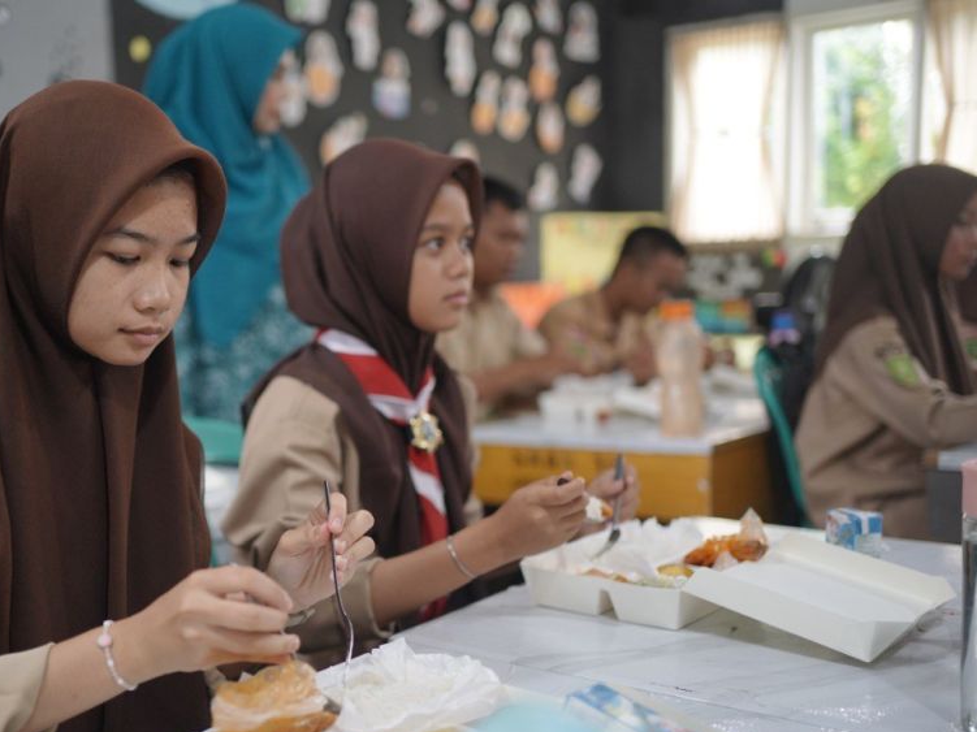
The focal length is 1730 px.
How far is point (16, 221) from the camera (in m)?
1.499
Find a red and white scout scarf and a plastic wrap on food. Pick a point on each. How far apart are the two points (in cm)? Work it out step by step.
Red and white scout scarf: pixel (406, 420), depth ≈ 198.8 cm
Plastic wrap on food: pixel (409, 694), depth ≈ 132.7 cm
Offset in the image plane ≈ 21.8 cm
Depth offset = 198.8 − 132.7 = 66.1 cm
Total distance = √(offset in the image plane² + depth offset²) = √(21.8² + 66.1²) = 69.6 cm
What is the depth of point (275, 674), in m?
1.311
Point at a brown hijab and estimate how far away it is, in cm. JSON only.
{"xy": [64, 408], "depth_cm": 152.3}
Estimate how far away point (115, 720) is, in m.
1.526
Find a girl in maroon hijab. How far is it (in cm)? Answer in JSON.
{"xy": [384, 393], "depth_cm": 198.1}
